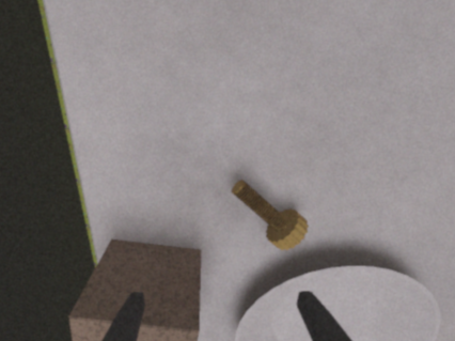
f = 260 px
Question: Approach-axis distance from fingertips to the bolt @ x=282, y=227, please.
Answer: 62 millimetres.

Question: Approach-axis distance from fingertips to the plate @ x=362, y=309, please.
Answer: 76 millimetres.

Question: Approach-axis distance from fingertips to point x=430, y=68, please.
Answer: 79 millimetres.

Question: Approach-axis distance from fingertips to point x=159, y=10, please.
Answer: 83 millimetres.

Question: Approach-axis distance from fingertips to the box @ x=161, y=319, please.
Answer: 16 millimetres.

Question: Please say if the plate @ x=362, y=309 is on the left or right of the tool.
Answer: Right.

